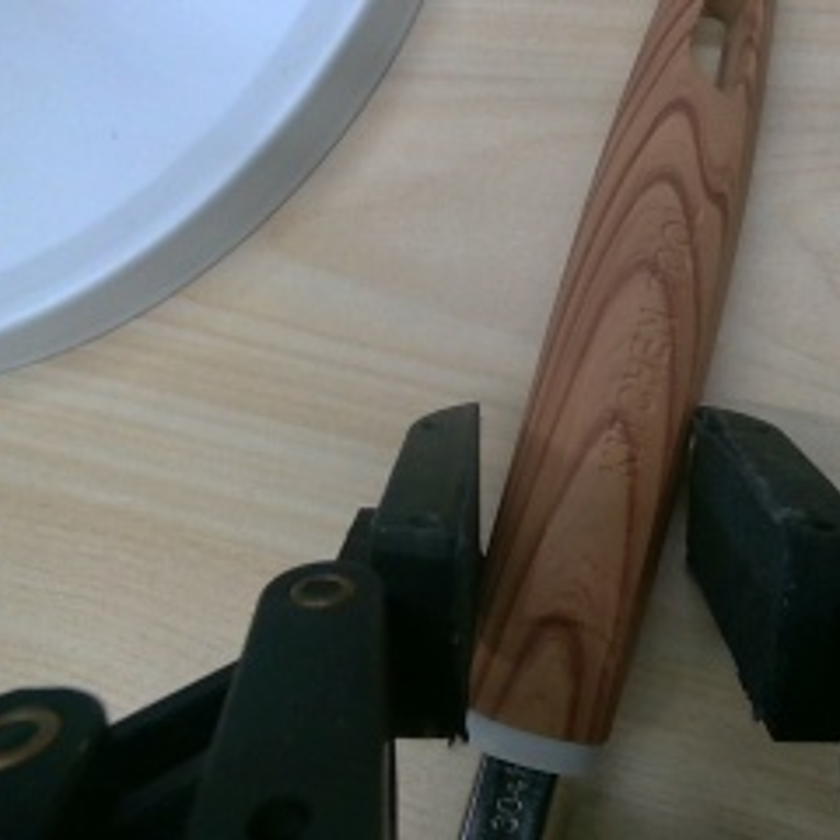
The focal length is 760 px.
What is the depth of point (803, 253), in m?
0.115
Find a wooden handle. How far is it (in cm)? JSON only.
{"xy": [631, 341], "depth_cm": 10.1}
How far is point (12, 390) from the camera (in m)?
0.138
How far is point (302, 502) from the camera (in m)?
0.124
